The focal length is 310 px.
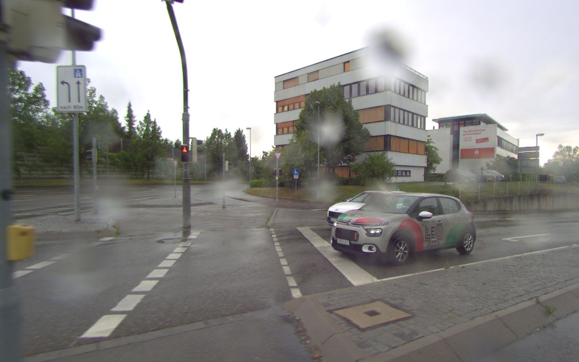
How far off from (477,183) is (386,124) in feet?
37.4

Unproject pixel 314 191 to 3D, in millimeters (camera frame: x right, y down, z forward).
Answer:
(2270, 949, 28074)

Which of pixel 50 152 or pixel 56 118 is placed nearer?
pixel 56 118

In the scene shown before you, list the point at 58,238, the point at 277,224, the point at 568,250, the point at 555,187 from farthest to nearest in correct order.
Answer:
the point at 555,187 > the point at 277,224 > the point at 58,238 > the point at 568,250

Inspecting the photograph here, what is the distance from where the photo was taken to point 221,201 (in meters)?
19.5

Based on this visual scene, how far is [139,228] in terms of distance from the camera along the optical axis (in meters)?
9.90

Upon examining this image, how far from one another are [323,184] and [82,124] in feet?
109

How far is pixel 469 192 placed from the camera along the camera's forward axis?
88.7 ft

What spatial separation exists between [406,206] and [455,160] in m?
64.1

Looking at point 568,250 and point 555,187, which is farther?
point 555,187

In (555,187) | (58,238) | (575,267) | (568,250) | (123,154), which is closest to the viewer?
(575,267)

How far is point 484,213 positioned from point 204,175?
6530cm

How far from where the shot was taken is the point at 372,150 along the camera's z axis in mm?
30174

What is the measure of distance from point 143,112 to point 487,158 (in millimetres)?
61224

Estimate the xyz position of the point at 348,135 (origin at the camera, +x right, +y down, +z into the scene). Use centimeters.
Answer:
(573, -426, 3041)

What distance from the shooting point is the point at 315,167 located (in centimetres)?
3074

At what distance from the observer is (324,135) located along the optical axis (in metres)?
30.0

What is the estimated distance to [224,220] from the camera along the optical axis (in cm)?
1245

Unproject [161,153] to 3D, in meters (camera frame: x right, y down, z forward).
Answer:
(-26.04, -5.28, 64.13)

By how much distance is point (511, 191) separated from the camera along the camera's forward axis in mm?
29733

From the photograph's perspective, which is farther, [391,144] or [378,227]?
[391,144]

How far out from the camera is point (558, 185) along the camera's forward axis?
124 ft

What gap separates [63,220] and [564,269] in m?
13.1
